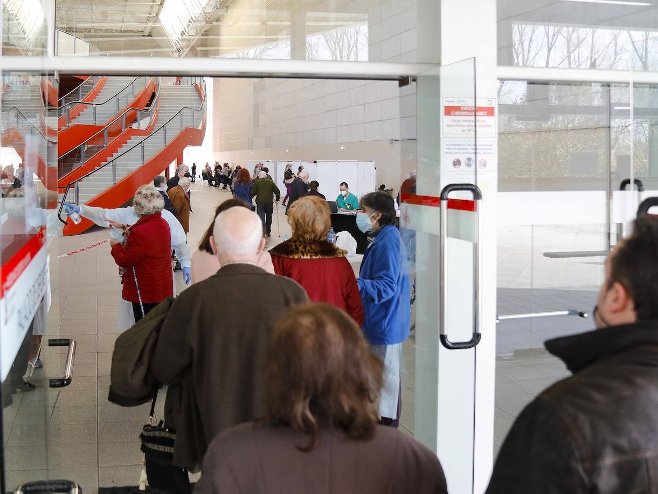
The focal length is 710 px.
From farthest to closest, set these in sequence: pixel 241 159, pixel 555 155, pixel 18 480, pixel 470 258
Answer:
pixel 241 159 > pixel 555 155 > pixel 470 258 > pixel 18 480

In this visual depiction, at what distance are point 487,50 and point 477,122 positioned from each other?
359 millimetres

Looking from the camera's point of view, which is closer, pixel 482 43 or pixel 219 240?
pixel 219 240

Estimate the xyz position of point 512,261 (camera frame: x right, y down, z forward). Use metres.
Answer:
(1.25, 0.10, 4.84)

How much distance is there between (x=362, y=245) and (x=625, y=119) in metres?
8.13

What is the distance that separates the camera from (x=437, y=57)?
3.56 metres

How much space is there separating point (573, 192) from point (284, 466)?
322cm

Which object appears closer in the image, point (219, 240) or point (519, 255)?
point (219, 240)

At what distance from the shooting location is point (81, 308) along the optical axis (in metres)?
8.42

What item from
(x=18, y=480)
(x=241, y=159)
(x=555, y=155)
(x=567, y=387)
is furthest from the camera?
(x=241, y=159)

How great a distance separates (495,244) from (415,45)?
1133 mm

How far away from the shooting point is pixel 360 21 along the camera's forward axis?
12.7 ft

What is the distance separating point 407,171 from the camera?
3.85m

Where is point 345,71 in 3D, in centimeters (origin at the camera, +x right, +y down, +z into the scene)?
(8, -88, 357)

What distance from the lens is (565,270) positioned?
5142 mm

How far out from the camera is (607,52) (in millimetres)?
4857

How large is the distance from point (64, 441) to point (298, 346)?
3.57 meters

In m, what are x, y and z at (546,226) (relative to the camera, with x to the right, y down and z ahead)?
(1.33, -0.13, 4.33)

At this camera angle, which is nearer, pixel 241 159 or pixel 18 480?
pixel 18 480

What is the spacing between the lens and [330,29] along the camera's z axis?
3.82 m

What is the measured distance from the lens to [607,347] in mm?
1308

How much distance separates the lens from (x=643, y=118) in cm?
365

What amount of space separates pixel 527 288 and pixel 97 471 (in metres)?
3.17
